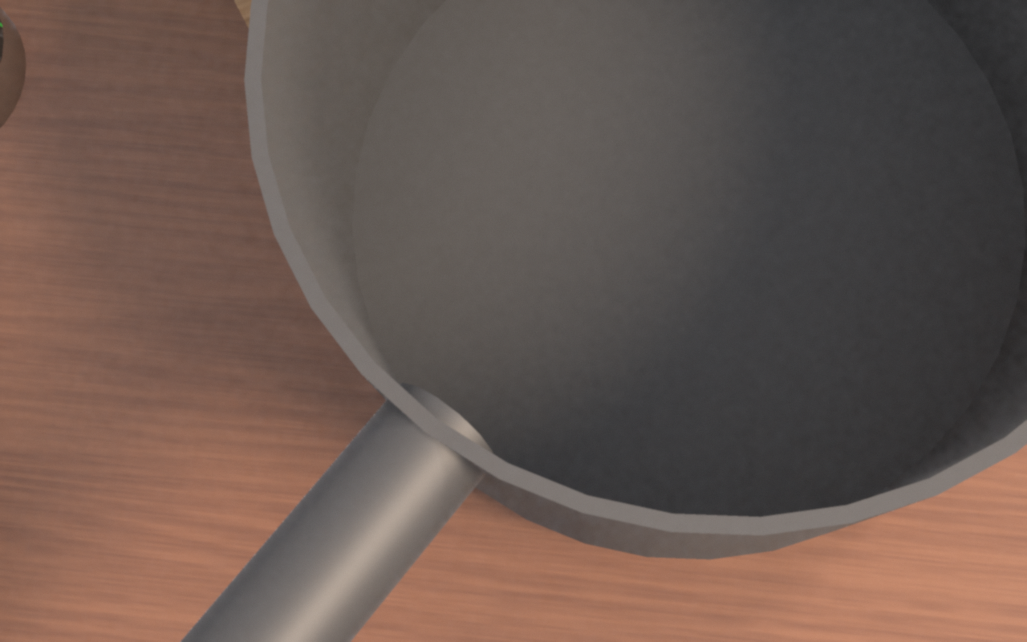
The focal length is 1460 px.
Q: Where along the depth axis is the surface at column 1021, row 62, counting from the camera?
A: Seen from the camera, the surface at column 1021, row 62 lies at a depth of 330 millimetres.
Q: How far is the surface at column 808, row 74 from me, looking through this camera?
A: The camera is separated from the surface at column 808, row 74 by 353 millimetres.
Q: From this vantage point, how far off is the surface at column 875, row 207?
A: The distance between the camera and the surface at column 875, row 207 comes out to 345 millimetres.
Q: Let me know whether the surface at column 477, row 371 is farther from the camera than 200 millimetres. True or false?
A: True.
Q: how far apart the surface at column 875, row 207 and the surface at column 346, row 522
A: The estimated distance from the surface at column 346, row 522 to the surface at column 875, row 207 is 166 millimetres.
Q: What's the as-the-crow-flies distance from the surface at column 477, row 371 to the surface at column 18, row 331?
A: The surface at column 18, row 331 lies at a distance from the surface at column 477, row 371 of about 112 millimetres.
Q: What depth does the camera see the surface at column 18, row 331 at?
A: Looking through the camera, the surface at column 18, row 331 is about 351 millimetres away.
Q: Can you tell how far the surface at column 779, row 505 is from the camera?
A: From the viewpoint of this photo, the surface at column 779, row 505 is 330 millimetres away.
